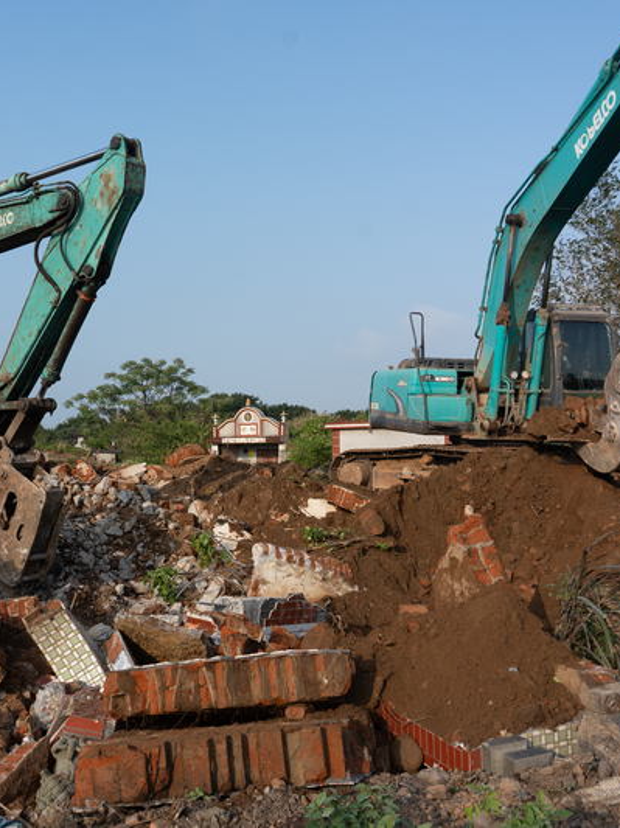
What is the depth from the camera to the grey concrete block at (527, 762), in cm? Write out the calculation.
Opposite edges: (501, 765), (554, 756)
Real span across the line of sight ≈ 24.5 cm
Apparent span = √((554 − 501)² + (765 − 756)²) = 54 px
Focal length ≈ 820 px
Distance = focal length × real span / apparent span = 820 × 24.5 / 54 = 372.0 cm
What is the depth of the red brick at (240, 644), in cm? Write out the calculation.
Opposite edges: (220, 638), (262, 649)
Real span across the line of sight ≈ 26.5 cm
Apparent span = √((262 − 220)² + (649 − 638)²) = 43 px
Distance = focal length × real span / apparent span = 820 × 26.5 / 43 = 505.3 cm
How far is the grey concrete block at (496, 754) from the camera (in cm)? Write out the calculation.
Opposite edges: (484, 769), (520, 735)
Real span across the line of sight ≈ 23.1 cm
Apparent span = √((520 − 484)² + (769 − 735)²) = 50 px
Distance = focal length × real span / apparent span = 820 × 23.1 / 50 = 378.8 cm
